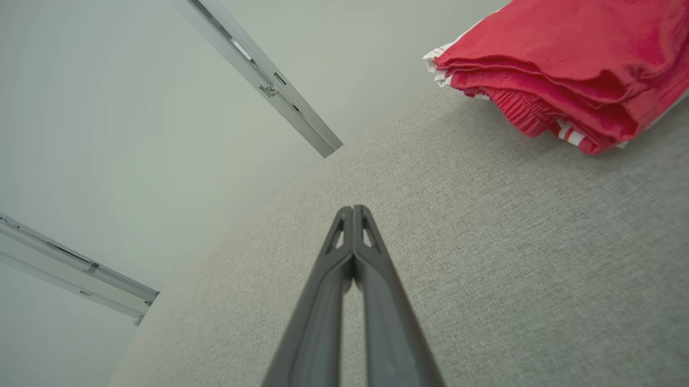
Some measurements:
the surface at (481,69) distance from the surface at (202,101) - 0.699 metres
distant one of the surface at (529,30), the surface at (141,339) - the surface at (141,339)
Euclidean the surface at (575,148)–the surface at (598,168) - 0.023 metres
3D dist the surface at (141,339) to the surface at (189,220) - 0.499 metres
range to the surface at (189,220) - 0.923 metres
farther item, the surface at (202,101) vs the surface at (481,69) - the surface at (202,101)
